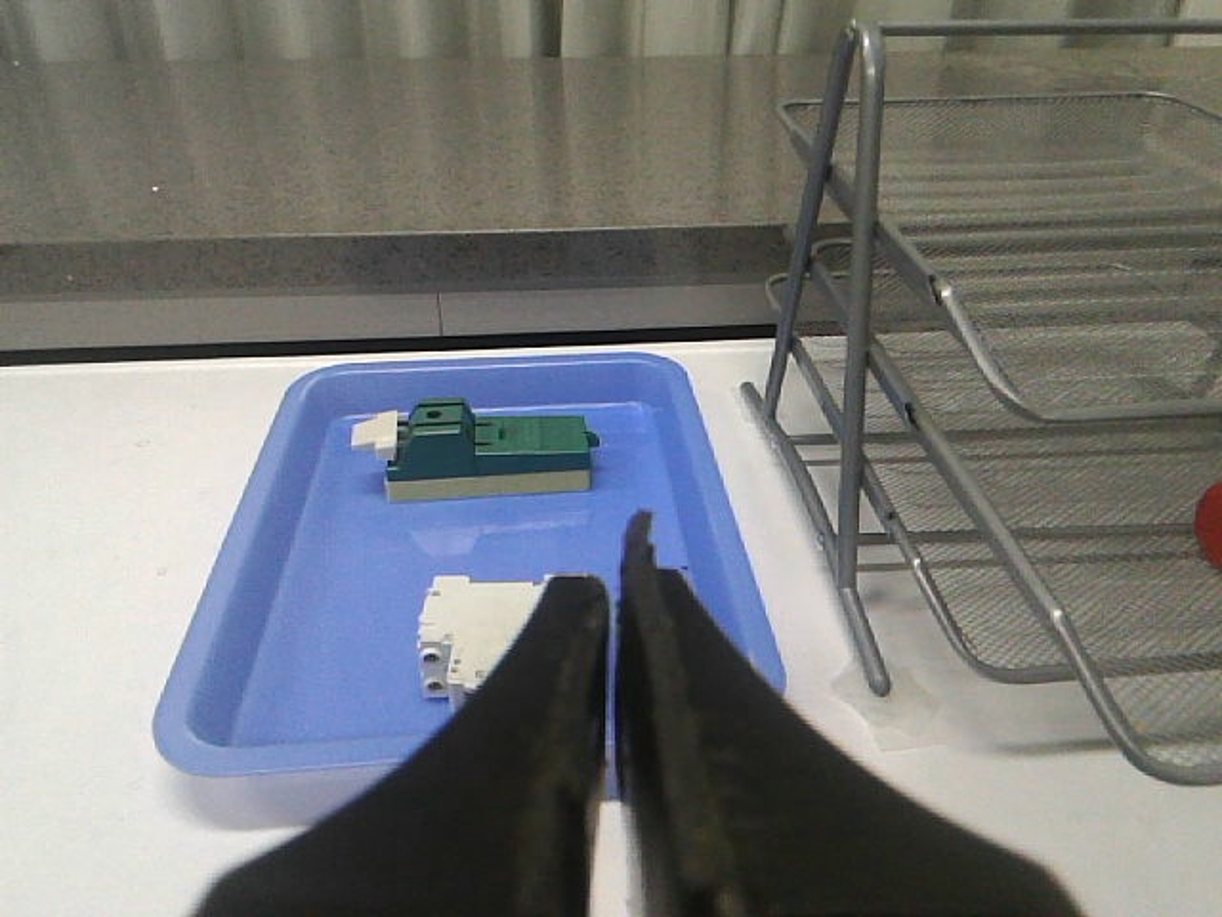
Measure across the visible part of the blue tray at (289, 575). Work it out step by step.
True size ≈ 26.8 cm
Opposite edges: (202, 596), (726, 493)
Size in pixels = √((726 - 202)² + (596 - 493)²) = 534 px
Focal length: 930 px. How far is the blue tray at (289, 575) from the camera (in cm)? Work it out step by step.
Distance = focal length × true size / size in pixels = 930 × 26.8 / 534 = 46.7 cm
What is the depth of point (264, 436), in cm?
61.4
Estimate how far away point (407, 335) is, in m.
0.716
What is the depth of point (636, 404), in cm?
64.0
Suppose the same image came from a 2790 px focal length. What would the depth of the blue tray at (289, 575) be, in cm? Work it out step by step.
Distance = focal length × true size / size in pixels = 2790 × 26.8 / 534 = 140.0 cm
